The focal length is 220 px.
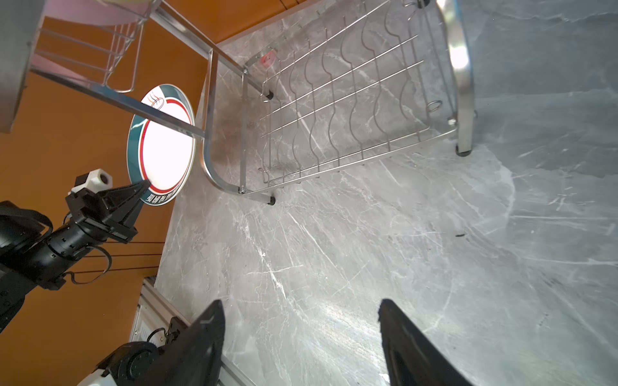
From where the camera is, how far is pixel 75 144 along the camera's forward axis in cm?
52.3

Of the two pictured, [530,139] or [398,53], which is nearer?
[530,139]

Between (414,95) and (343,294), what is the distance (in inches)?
11.29

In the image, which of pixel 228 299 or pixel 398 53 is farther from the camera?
pixel 228 299

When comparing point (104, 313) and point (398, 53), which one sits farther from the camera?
point (104, 313)

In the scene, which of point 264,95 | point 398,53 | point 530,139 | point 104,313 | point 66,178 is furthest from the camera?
point 104,313

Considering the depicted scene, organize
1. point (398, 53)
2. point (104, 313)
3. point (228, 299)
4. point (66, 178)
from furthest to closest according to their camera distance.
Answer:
point (104, 313), point (66, 178), point (228, 299), point (398, 53)

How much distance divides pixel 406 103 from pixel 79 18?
34.4 centimetres

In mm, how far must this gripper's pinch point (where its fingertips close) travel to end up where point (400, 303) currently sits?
233

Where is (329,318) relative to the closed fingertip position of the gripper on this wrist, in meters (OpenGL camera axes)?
(0.042, -0.131, -0.225)

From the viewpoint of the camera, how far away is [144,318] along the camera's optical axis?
0.621m

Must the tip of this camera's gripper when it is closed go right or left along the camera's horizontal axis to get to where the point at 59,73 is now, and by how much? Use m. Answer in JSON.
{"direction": "left", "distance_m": 0.224}

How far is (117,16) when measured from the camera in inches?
6.00

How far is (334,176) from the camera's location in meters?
0.359

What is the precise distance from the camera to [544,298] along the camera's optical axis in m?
0.205

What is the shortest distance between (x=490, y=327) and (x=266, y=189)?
31.8 cm

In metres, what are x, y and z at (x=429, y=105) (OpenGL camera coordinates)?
(0.174, 0.104, -0.295)

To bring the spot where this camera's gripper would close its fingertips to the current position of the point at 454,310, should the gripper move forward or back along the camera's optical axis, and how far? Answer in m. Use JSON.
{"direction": "forward", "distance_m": 0.146}

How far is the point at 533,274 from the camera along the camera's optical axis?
21.2cm

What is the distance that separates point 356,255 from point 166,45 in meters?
0.773

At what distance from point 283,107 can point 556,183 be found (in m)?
0.410

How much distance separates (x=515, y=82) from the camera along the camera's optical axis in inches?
9.75

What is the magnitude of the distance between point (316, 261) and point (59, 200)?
24.40 inches

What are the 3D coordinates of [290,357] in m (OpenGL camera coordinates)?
(-0.017, -0.252, -0.342)

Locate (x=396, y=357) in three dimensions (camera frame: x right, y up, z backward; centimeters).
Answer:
(3.5, -5.8, -7.9)

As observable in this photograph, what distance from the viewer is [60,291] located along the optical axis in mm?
530

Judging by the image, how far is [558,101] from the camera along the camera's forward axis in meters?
0.225
